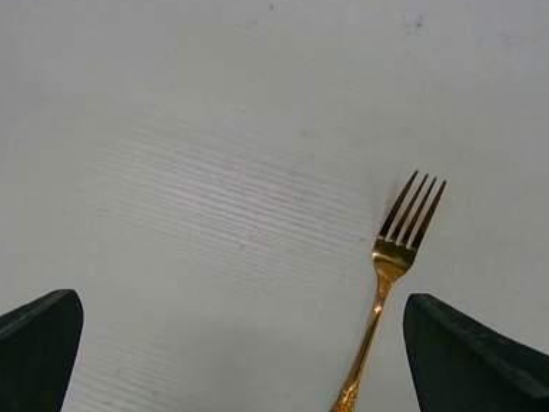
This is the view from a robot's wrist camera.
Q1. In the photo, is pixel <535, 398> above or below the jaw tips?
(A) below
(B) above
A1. (A) below

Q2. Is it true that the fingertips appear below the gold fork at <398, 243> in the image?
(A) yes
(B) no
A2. (A) yes

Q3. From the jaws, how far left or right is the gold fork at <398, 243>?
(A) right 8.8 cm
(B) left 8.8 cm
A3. (A) right 8.8 cm

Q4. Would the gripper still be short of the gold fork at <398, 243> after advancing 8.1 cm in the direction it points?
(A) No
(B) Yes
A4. (B) Yes

